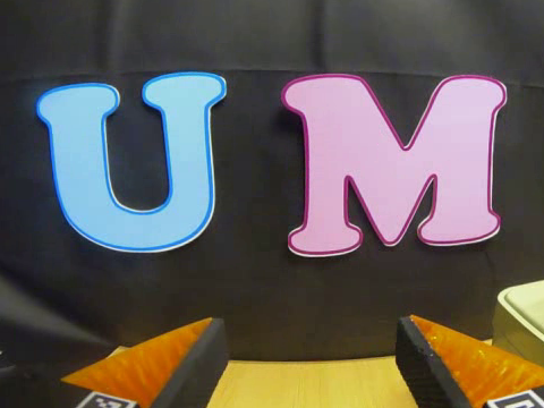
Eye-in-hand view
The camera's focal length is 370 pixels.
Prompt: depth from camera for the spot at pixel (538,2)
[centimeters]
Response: About 41.1 cm

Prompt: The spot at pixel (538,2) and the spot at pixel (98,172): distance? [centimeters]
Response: About 83.2 cm

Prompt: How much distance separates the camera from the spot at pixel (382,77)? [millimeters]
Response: About 480 mm

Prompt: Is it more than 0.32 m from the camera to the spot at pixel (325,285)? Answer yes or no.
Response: Yes

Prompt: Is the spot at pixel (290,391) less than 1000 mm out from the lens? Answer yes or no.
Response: Yes

